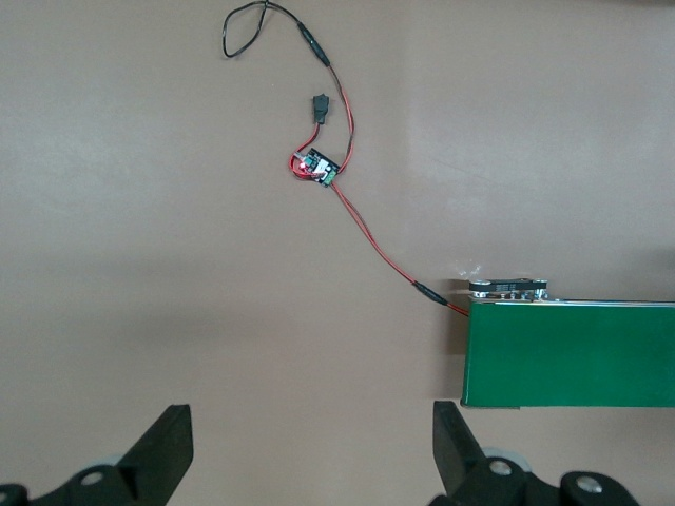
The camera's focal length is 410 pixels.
Estimate the distance from the camera to the spot at pixel (615, 239). [centimetres]
Answer:
61.9
Distance from camera to the spot at pixel (170, 161): does it exceed 40 centimetres? Answer yes or no.
Answer:
yes
The spot at pixel (11, 349) from the spot at pixel (615, 239), distance? [centimetres]
Answer:
91.8
camera to the spot at pixel (399, 92) distance pls
[centimetres]
Answer:
57.5
Can you tell if the spot at pixel (11, 349) is more than 110 centimetres away from the camera? Answer yes or no.
Answer:
no
The spot at pixel (169, 264) is how far from the camera? [centimetres]
Answer:
59.1
Distance of the spot at pixel (243, 227) from the lens? [centimetres]
Answer:
59.0
